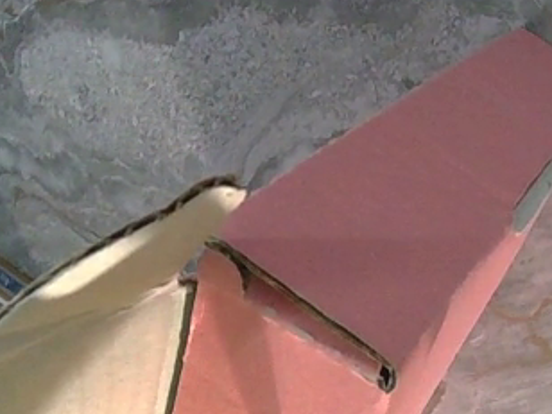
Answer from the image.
Along the viewing direction, how far away is the spot at [278, 384]? Answer: Roughly 0.085 m.
Not the pixel distance, the real one: how far is the spot at [278, 384] from the spot at [223, 142]? Answer: Roughly 0.181 m.
Is distance camera to the spot at [371, 273] smaller than 0.06 m? Answer: No.
Looking at this photo, would you say the spot at [508, 153] is nearer to the camera than the spot at [474, 72]? Answer: Yes.
What depth would a depth sensor at the camera report for the spot at [223, 142]? Answer: Roughly 0.259 m.
what depth is the spot at [439, 178] at Answer: Roughly 0.108 m.
Depth estimate for the spot at [413, 70], please. Answer: Roughly 0.201 m.
